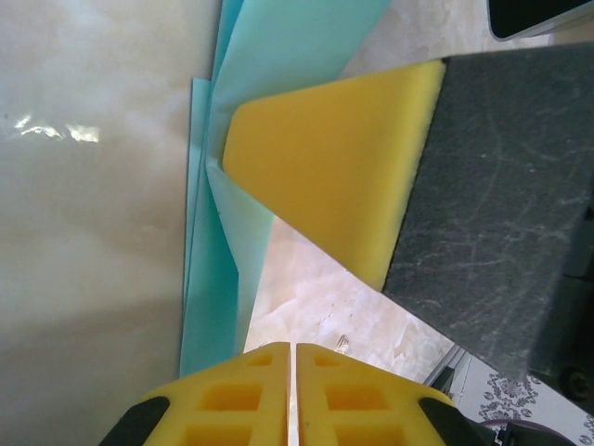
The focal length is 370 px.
[request] What is the distance between the camera and pixel x=564, y=410? (Unit: inches)
[reply] about 21.6 inches
[request] What is the distance between the camera and pixel x=178, y=234? (Unit: inches)
[reply] about 3.2 inches
[request] What is the distance between the camera and pixel x=112, y=225? (Unit: inches)
[reply] about 2.7 inches
[request] What is the distance between the camera and pixel x=61, y=253? (Unit: inches)
[reply] about 2.5 inches
[request] What is the distance between the camera and pixel x=97, y=306? (Unit: inches)
[reply] about 2.8 inches
[request] What is the distance between the camera and pixel x=141, y=90? (Unit: inches)
[reply] about 2.7 inches
[request] distance pixel x=178, y=234 and pixel x=146, y=379
(Unit: inches)
[reply] about 1.4 inches
[request] Estimate how far from the lens pixel x=146, y=379 is. (Unit: inches)
[reply] about 3.3 inches
